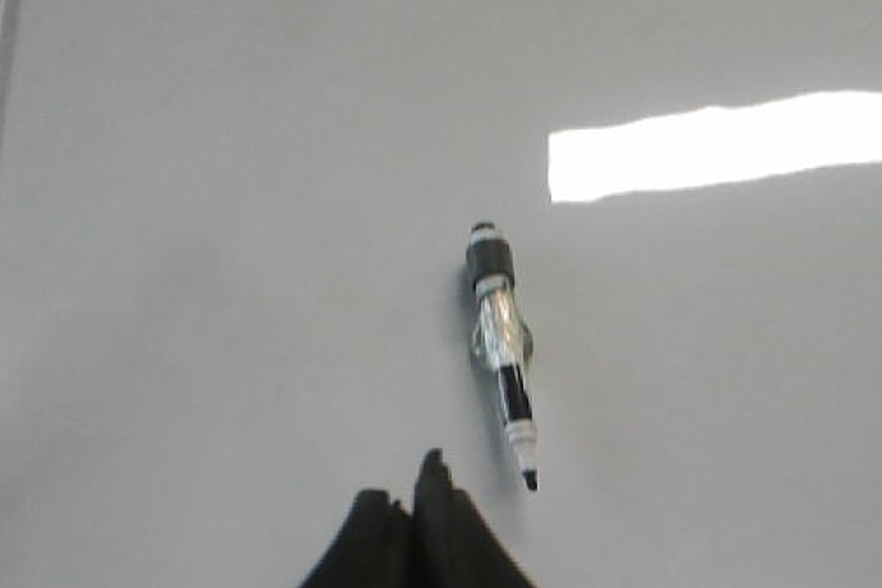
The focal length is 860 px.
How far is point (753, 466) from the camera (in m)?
0.401
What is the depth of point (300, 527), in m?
0.408
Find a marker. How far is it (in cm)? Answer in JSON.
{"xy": [503, 336], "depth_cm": 41.5}
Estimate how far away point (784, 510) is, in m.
0.392
